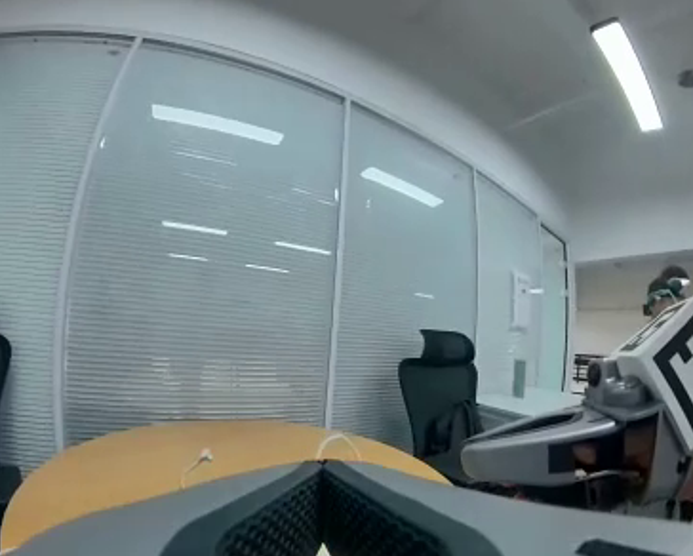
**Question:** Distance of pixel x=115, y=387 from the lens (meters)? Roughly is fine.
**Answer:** 0.78 m

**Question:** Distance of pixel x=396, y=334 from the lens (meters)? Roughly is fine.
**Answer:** 1.44 m

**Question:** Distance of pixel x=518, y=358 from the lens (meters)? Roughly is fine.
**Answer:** 2.10 m

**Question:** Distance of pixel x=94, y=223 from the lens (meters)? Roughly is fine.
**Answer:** 0.82 m

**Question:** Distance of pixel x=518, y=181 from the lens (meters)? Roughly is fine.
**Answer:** 2.45 m

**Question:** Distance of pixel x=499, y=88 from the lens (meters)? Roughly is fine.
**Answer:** 2.31 m

